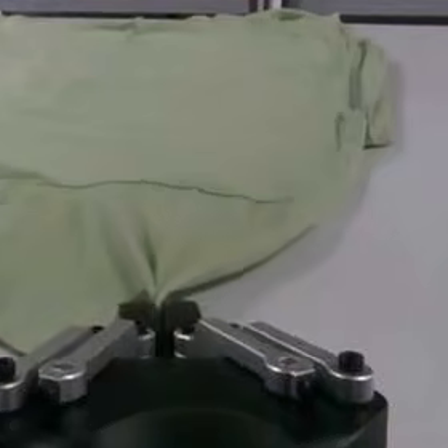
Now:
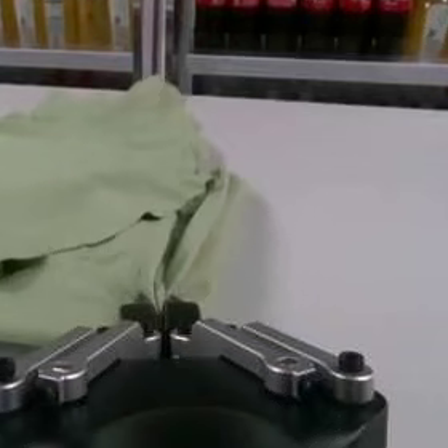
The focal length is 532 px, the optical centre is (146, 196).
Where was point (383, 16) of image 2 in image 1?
out of view
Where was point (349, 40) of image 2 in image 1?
out of view
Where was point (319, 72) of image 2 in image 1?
[445, 7]
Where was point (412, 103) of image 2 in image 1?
out of view
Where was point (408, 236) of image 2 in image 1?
out of view
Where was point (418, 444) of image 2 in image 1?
out of view
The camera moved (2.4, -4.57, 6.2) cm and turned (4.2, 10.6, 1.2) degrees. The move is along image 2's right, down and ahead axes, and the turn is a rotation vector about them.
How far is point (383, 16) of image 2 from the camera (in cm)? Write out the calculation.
Match in image 1: out of view, so can't triangulate
Depth ≈ 102.1 cm
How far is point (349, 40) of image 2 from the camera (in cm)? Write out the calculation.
Match in image 1: out of view, so can't triangulate
Depth ≈ 105.7 cm
